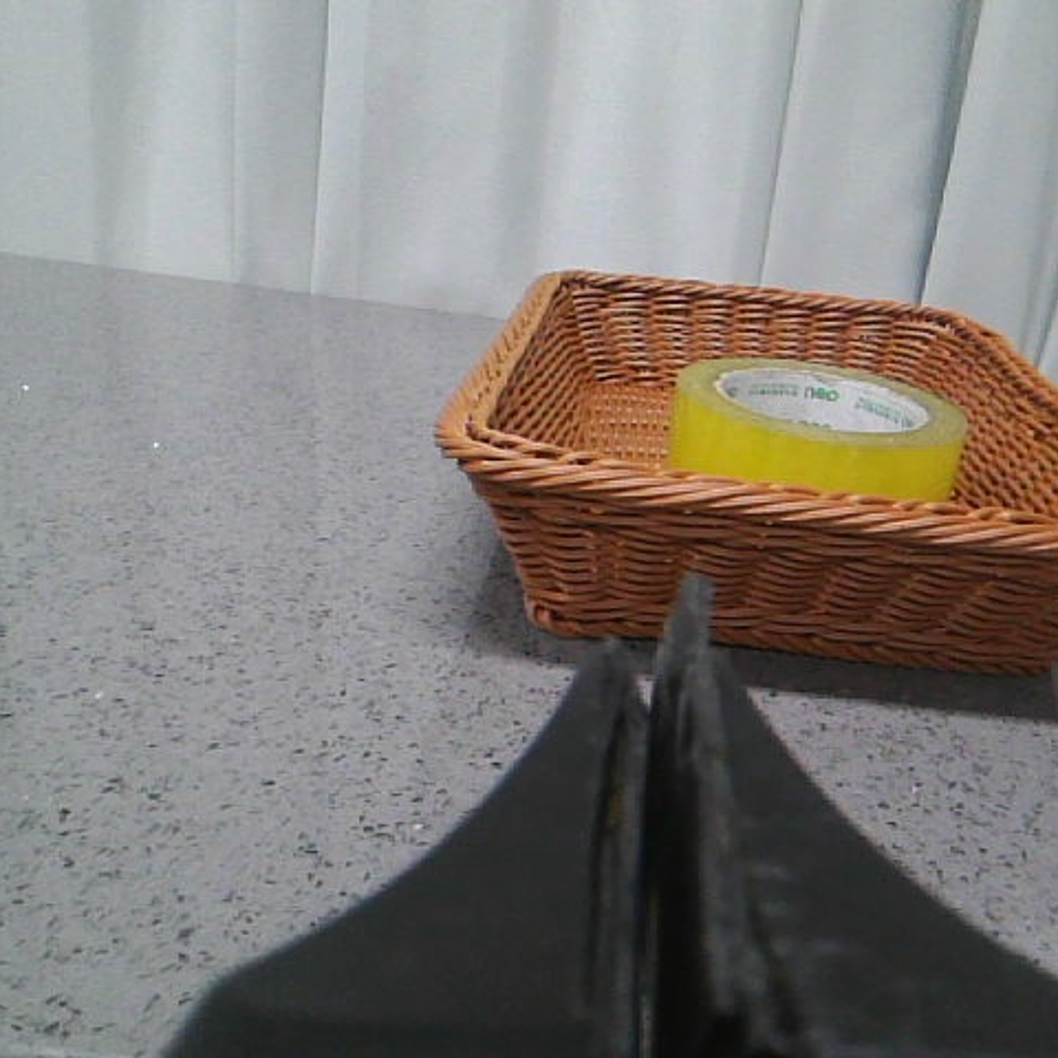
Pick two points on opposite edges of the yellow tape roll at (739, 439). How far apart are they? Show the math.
True span ≈ 10.4 cm
Edge pixels: (673, 406), (961, 447)
Span in pixels = √((961 - 673)² + (447 - 406)²) = 291 px
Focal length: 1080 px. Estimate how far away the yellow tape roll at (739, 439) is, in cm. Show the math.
Depth = focal length · true span / span in pixels = 1080 · 10.4 / 291 = 38.6 cm
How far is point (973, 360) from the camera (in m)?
0.550
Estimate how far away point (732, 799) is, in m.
0.084
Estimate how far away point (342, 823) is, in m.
0.250
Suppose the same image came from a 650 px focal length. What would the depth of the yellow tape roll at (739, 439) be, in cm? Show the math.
Depth = focal length · true span / span in pixels = 650 · 10.4 / 291 = 23.2 cm
